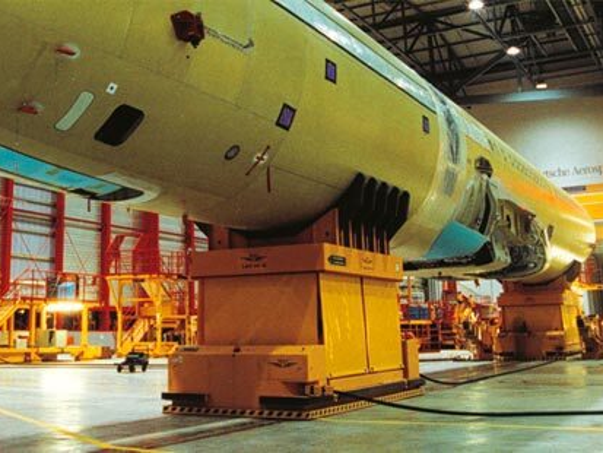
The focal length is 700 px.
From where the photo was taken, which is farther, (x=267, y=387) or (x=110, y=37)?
(x=267, y=387)

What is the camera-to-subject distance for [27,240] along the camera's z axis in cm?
3413

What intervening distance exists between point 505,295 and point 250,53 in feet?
42.2

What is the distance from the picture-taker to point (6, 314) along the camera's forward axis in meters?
22.5

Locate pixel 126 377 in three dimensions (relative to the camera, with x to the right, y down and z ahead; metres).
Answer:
(-3.16, 2.73, 12.33)

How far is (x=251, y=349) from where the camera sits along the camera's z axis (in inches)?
244

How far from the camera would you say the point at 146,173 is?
16.0ft

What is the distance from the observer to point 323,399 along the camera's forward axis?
6.11 m

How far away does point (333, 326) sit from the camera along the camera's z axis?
6.48 metres

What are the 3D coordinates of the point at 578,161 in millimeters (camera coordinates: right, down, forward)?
(12268, -2904, 32970)

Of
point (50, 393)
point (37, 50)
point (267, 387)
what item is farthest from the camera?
point (50, 393)

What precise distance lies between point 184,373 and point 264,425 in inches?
48.0

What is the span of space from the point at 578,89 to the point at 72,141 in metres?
27.9

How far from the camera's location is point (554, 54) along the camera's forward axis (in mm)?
30619

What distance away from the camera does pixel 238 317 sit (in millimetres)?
6593

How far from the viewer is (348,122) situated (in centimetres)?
613

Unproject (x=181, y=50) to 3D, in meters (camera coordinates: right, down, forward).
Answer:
(-0.75, -1.10, 4.30)

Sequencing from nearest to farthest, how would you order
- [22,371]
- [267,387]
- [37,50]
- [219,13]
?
[37,50]
[219,13]
[267,387]
[22,371]

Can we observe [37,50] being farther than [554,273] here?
No

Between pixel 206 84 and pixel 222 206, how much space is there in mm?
1538

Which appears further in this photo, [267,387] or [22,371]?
[22,371]

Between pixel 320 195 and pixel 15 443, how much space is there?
3.31m

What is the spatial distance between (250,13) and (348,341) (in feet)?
10.7
